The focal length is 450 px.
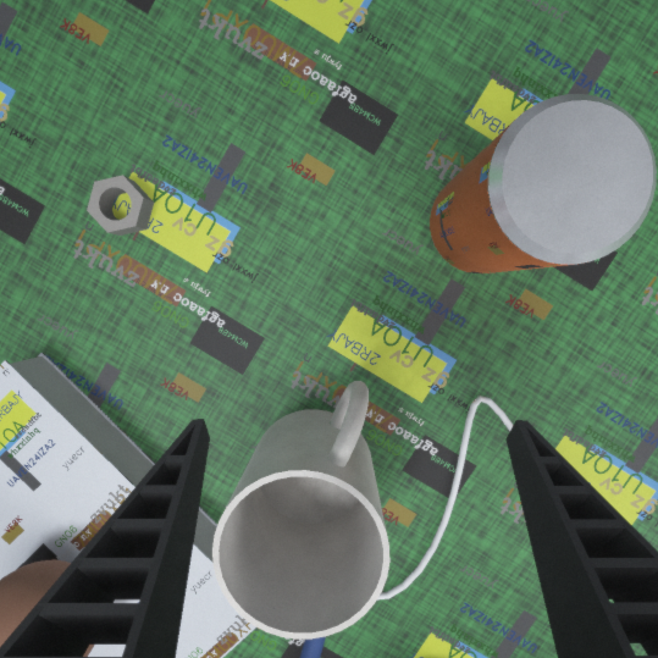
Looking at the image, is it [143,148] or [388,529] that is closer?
[143,148]

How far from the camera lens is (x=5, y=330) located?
30.8cm

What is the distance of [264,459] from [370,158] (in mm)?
198

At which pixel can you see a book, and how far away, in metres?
[75,491], 0.280 metres

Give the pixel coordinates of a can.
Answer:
(548,189)

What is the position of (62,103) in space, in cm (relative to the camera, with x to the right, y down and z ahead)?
(-17.3, -14.7, 29.3)

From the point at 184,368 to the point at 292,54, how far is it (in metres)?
0.22

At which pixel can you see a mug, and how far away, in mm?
(305,526), 307 mm

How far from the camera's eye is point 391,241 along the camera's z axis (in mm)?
298

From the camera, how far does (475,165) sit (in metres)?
0.20

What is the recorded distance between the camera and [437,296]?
300 millimetres

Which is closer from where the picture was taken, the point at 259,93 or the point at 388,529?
the point at 259,93

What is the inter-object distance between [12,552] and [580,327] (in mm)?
395

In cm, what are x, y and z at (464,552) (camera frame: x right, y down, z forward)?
(9.5, 15.7, 31.6)

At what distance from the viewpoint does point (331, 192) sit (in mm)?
295

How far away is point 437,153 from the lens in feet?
0.96

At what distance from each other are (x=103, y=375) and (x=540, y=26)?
1.200 ft

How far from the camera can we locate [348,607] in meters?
0.22

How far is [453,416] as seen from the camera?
307 millimetres

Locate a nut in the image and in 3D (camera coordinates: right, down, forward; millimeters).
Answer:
(108, 198), at (-142, -84, 290)
